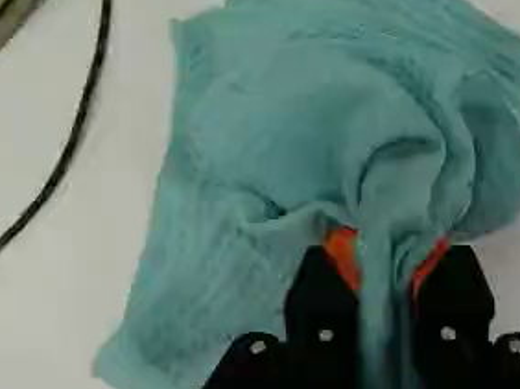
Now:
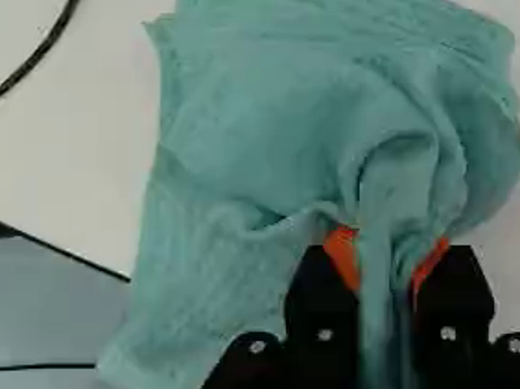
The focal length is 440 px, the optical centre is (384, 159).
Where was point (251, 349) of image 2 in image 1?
on the gripper
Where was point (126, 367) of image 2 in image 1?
moved
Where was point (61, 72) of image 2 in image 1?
[54, 232]
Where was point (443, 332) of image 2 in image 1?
on the gripper
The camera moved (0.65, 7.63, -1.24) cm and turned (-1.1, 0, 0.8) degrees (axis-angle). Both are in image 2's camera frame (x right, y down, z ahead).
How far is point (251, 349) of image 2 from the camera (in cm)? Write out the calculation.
In image 1: it moves with the camera, so can't triangulate
Depth ≈ 12.1 cm
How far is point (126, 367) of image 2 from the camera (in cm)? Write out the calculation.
In image 1: it moved, so can't triangulate
Depth ≈ 17.5 cm
